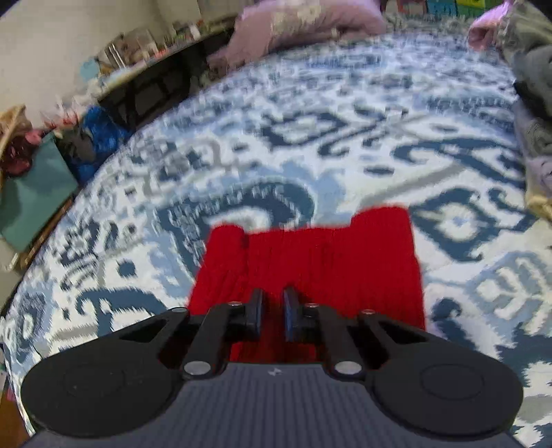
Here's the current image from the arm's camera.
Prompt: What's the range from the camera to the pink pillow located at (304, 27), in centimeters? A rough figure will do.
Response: Approx. 70 cm.

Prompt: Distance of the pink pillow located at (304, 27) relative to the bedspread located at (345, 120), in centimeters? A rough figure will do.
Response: Approx. 69 cm.

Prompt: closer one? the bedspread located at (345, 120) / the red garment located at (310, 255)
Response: The red garment.

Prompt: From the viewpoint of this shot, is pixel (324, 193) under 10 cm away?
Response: No.

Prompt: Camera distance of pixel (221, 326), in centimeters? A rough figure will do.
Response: Approx. 8 cm.

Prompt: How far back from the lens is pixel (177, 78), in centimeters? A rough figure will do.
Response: Approx. 165 cm.

